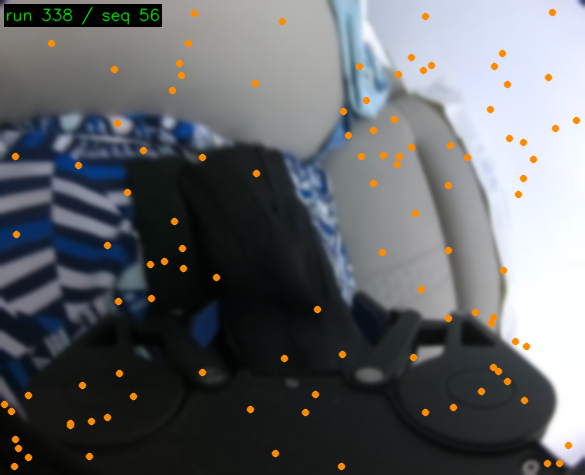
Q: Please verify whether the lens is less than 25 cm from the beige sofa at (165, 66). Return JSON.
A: {"result": true}
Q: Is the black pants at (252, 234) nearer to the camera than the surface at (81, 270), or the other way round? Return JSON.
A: {"result": "surface at (81, 270)"}
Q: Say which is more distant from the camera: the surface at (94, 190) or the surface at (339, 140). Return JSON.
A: {"result": "surface at (339, 140)"}
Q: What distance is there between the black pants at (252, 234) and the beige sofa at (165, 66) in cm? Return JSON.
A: {"result_cm": 11}
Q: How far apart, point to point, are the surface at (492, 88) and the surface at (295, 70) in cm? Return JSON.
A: {"result_cm": 83}
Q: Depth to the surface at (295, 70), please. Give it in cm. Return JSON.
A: {"result_cm": 26}
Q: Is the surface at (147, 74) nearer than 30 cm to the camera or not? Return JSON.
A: {"result": true}
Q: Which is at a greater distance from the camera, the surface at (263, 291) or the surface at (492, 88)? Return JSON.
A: {"result": "surface at (492, 88)"}
